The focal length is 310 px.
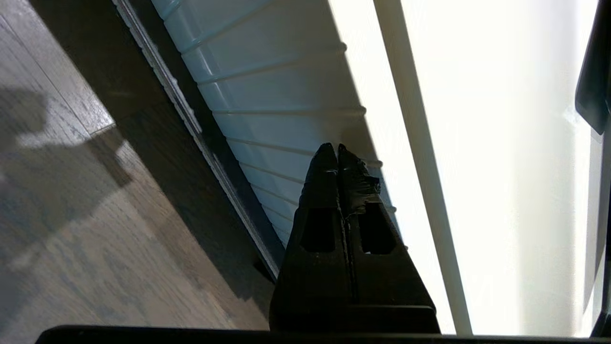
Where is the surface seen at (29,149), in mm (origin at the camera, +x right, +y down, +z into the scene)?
(-338, -28, 374)

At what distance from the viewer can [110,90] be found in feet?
1.359

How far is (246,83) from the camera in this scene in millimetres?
173

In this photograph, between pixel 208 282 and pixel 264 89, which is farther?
pixel 208 282

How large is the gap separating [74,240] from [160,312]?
172 mm

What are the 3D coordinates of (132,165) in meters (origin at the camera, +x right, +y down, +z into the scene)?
(-0.249, -0.011, 0.441)

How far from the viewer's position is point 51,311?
40.8 cm

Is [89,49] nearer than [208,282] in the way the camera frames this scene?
Yes

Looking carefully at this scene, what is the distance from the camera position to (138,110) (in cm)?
43.6

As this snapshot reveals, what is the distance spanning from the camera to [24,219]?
38.0cm

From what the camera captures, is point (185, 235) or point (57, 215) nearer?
point (57, 215)

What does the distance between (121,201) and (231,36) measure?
0.377 metres

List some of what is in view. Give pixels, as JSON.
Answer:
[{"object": "handle bar", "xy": [157, 72]}]

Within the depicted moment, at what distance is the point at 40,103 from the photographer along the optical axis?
375 mm

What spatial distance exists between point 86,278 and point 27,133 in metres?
0.205

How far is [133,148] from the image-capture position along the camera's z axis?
1.443 feet

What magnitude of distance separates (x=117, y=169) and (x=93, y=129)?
0.060 m

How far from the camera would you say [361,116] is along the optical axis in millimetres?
120
